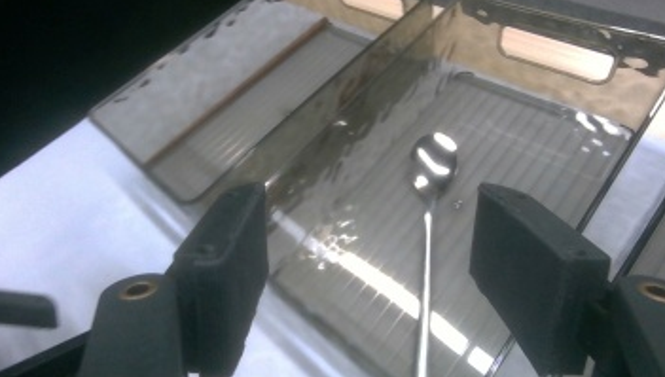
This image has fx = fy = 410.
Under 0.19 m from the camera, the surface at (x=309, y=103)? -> No
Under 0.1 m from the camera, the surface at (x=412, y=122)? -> No
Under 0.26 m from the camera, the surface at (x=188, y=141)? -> No
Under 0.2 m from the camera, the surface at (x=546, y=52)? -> No
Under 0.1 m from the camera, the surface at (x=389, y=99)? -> No
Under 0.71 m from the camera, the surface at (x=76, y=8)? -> Yes
